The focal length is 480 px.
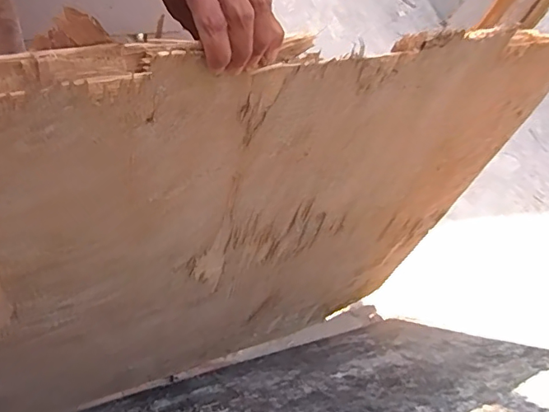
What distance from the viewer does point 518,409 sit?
0.65 meters

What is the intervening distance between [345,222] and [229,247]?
0.20 meters

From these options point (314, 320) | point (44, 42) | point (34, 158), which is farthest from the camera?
point (314, 320)

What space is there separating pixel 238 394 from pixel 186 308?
0.597 ft

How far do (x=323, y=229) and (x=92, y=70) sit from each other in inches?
18.30

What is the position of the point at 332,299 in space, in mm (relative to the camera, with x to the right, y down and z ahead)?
(103, 178, 995)

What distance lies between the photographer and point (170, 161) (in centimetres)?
43.9

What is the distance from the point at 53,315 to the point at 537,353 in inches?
26.94

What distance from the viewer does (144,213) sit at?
1.586 feet

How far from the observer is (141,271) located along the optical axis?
0.58m

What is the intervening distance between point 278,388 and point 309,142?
0.45 meters

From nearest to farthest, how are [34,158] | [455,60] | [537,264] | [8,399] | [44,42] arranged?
[44,42], [34,158], [455,60], [8,399], [537,264]

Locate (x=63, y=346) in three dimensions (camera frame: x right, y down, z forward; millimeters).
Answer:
(-294, 194, 640)

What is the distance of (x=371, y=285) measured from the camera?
104.6 centimetres

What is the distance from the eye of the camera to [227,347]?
3.098 feet

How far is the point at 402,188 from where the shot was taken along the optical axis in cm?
74.1

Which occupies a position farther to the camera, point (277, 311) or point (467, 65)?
point (277, 311)

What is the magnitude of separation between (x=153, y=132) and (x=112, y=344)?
1.411 feet

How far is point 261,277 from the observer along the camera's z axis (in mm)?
755

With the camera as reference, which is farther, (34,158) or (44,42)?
(34,158)

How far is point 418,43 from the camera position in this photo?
488mm

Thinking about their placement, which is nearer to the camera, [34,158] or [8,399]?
[34,158]

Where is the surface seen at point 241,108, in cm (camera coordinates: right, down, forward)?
(-3.2, -8.9, 42.9)
